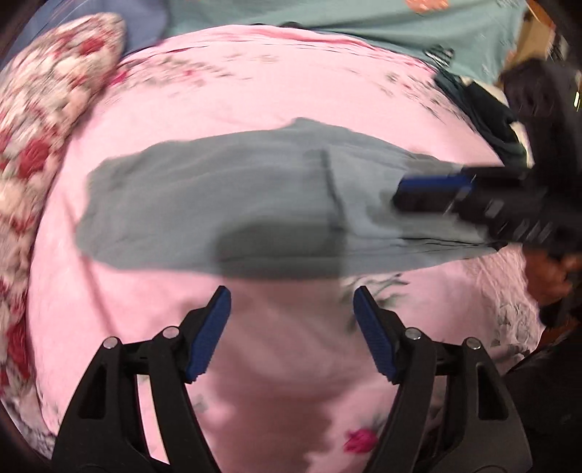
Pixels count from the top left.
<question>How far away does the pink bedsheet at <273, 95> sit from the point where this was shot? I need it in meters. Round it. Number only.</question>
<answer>0.28</answer>
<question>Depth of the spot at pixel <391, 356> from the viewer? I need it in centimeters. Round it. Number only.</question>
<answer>7</answer>
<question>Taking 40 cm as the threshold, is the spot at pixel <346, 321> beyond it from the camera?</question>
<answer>No.</answer>
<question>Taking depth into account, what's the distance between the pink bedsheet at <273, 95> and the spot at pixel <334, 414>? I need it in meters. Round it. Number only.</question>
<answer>0.37</answer>
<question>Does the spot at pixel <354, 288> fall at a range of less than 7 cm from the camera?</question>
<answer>No.</answer>
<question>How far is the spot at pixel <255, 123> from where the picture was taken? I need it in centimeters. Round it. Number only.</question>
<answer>25</answer>
